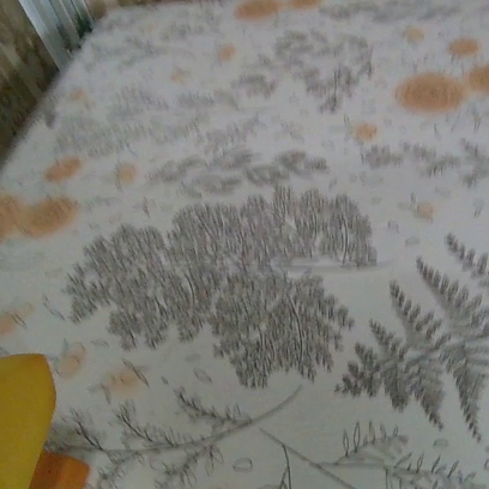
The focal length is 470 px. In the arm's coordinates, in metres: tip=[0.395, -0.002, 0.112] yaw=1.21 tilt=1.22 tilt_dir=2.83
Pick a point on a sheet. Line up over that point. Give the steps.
Sheet: pixel (285, 228)
Where the gripper would land: (322, 487)
Gap right in the image ≈ -0.010 m
Gap up in the image ≈ 0.116 m
Image right, in the arm's axes = (cos(yaw), sin(yaw)) = (cos(1.21), sin(1.21)) = (0.353, 0.936)
Image up, in the arm's axes = (-sin(yaw), cos(yaw)) = (-0.936, 0.353)
Move = gap right × image right + gap up × image up = -0.010 × (0.353, 0.936) + 0.116 × (-0.936, 0.353) = (-0.112, 0.032) m
Target = tip + move = (0.395, -0.002) + (-0.112, 0.032) = (0.283, 0.030) m
Length of the move = √((-0.112)² + 0.032²) = 0.116 m
Lined up before moving (within 0.02 m)? 0.116 ≥ 0.02, so no
